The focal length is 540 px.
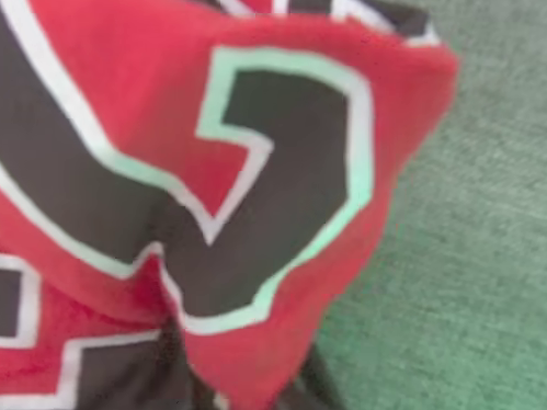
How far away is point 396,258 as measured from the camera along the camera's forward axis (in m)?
0.090

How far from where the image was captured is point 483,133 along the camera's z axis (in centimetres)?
9.1

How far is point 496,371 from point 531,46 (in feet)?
0.173

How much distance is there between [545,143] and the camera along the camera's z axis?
0.296 feet

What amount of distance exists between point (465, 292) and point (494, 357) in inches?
0.46

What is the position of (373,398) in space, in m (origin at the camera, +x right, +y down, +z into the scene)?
(0.016, 0.032, 0.090)

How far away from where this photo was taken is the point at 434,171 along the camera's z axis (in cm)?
9.1

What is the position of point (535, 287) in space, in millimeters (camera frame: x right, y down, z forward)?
(42, 13, 90)

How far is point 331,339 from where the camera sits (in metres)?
0.091

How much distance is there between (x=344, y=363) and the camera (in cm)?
9.1

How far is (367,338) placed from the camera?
0.090 m

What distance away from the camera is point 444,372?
9.0cm

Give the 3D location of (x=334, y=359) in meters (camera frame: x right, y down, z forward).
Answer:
(0.010, 0.026, 0.091)

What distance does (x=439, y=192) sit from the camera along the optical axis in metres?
0.091
